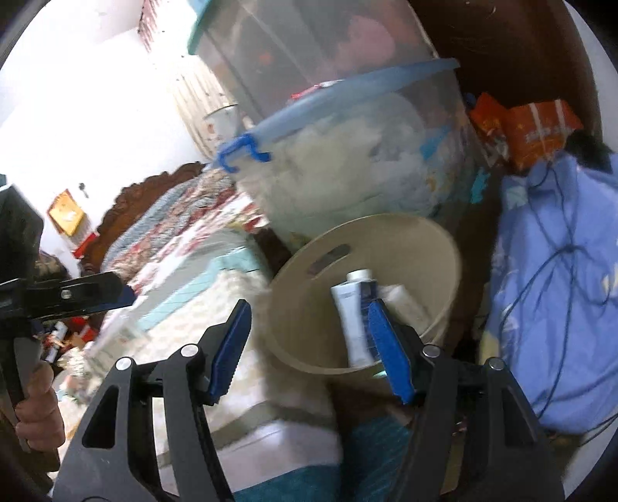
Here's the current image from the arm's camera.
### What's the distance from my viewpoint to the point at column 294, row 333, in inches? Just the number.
10.7

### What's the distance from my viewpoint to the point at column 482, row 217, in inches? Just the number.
18.9

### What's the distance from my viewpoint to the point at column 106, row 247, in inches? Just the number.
68.0

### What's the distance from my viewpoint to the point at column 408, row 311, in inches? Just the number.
12.0

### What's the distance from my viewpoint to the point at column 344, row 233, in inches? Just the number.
13.0

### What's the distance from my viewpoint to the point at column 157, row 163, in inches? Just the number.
79.0

